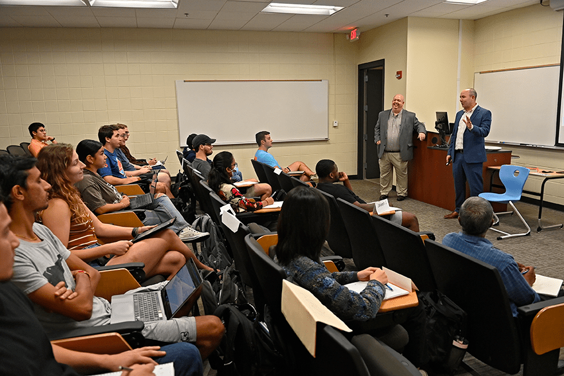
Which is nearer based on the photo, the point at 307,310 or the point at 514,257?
the point at 307,310

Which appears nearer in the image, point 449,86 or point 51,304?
point 51,304

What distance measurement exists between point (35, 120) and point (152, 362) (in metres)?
6.73

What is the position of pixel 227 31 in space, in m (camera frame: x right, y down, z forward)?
(-0.98, -2.83, 7.29)

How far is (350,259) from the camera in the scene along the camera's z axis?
399 centimetres

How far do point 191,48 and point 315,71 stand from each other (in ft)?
7.82

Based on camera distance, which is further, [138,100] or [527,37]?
[138,100]

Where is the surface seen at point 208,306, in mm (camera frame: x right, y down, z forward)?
(-375, 606, 2070)

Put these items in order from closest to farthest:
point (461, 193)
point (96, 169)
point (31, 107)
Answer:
1. point (96, 169)
2. point (461, 193)
3. point (31, 107)

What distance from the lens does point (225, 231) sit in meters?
2.55

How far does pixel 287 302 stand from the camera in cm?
118

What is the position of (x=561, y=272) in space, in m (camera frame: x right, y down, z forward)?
(2.34, 0.70, 3.38)

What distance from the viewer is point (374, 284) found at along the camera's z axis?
1641mm

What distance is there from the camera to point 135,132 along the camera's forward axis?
7.15 meters

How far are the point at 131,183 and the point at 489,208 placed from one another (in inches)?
150

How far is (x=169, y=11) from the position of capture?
19.1 feet

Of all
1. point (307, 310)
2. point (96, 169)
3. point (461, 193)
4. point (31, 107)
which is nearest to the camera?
point (307, 310)

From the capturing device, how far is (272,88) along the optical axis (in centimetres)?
770

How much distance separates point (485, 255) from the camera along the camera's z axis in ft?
6.35

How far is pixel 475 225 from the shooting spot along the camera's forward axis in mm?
2004

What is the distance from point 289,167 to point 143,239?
13.8 feet

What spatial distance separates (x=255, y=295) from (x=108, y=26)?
243 inches

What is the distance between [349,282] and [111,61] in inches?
254
